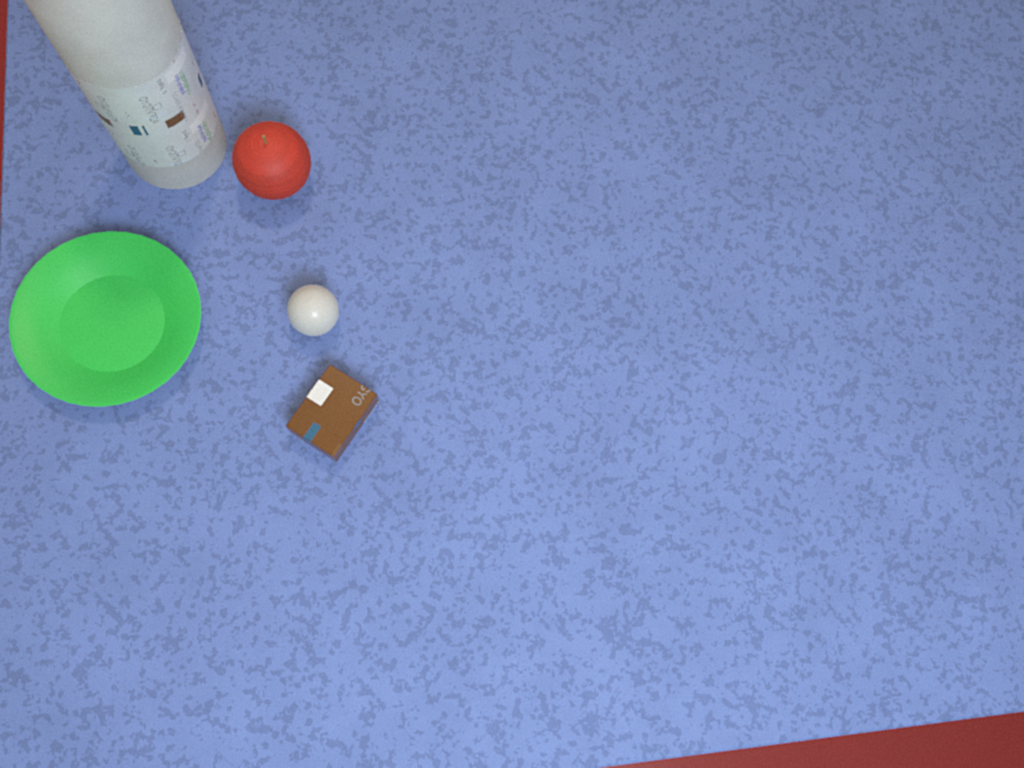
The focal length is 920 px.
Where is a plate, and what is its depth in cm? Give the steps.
Location: (105, 319)
Edges: (17, 359), (192, 278)
Span in the image = √((192 - 17)² + (359 - 278)²) = 193 px
True span ≈ 15.1 cm
Distance from the camera = focal length × true span / span in the image = 920 × 15.1 / 193 = 72.0 cm
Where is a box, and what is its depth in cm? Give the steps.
Location: (332, 413)
Edges: (310, 445), (355, 380)
Span in the image = √((355 - 310)² + (445 - 380)²) = 79 px
True span ≈ 6.4 cm
Distance from the camera = focal length × true span / span in the image = 920 × 6.4 / 79 = 74.5 cm
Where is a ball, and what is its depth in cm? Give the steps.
Location: (313, 310)
Edges: (287, 310), (338, 310)
Span in the image = 338 - 287 = 51 px
True span ≈ 4.1 cm
Distance from the camera = focal length × true span / span in the image = 920 × 4.1 / 51 = 74.0 cm
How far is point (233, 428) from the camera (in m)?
0.762
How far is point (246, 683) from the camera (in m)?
0.711
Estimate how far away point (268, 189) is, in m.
0.777
